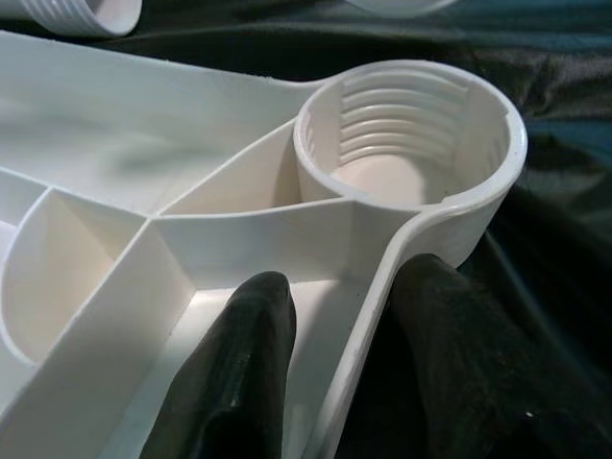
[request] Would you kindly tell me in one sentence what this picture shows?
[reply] A dark two-fingered gripper is positioned around the edge of a white plastic piece with divided compartments and a round ridged socket at its corner.
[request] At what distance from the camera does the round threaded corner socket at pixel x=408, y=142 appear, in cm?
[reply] 14.1 centimetres
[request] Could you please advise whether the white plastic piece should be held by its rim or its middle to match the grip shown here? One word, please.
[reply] Rim
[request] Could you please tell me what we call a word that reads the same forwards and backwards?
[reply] A palindrome
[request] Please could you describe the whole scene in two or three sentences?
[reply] A white molded plastic piece with thin dividing walls fills much of the view, with a round, ridged socket at its corner. Two dark gripper fingers reach in from the bottom, one on each side of its edge. Behind it is a dark, shiny, wrinkled surface, and parts of other white ridged round shapes appear at the top.
